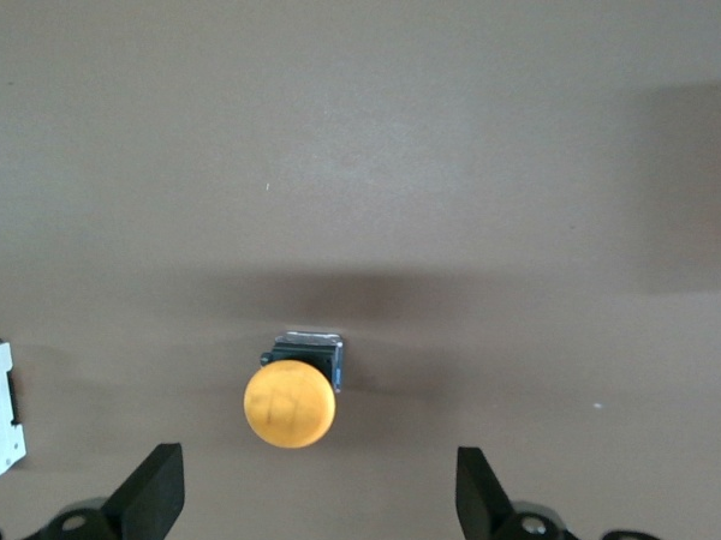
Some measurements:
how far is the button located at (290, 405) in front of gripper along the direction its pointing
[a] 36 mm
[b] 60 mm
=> a
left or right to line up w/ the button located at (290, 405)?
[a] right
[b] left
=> b
